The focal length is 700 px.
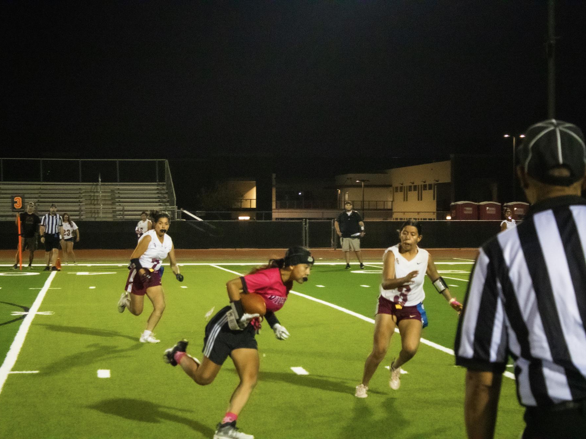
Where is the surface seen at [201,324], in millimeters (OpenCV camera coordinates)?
(-1527, 1749, 11628)

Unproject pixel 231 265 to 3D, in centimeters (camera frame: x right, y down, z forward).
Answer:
(-212, 160, 2418)

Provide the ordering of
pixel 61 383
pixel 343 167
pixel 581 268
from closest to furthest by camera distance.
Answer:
pixel 581 268 → pixel 61 383 → pixel 343 167

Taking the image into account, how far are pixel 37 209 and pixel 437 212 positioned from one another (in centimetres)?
2212

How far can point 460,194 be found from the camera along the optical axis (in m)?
52.7

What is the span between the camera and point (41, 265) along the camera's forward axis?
23349mm

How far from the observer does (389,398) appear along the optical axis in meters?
7.03

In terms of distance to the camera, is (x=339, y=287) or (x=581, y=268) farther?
(x=339, y=287)

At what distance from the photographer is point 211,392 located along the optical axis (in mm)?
7215

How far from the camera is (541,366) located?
7.31 ft

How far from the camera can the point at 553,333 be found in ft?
7.24

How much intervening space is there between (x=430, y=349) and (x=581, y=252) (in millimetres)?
7509

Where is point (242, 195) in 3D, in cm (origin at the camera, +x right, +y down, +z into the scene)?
(-447, -207, 6148)

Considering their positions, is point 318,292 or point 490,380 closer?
point 490,380

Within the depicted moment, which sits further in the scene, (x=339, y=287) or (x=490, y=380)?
(x=339, y=287)

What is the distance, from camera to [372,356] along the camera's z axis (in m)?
6.82

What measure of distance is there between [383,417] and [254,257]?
22.7 metres

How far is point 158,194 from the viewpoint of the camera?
38.2 metres

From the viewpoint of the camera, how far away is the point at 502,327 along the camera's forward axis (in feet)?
7.61

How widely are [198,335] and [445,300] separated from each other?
6.77 metres

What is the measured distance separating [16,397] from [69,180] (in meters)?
32.9

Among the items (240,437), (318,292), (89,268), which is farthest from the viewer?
(89,268)

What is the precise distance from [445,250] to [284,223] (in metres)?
7.86
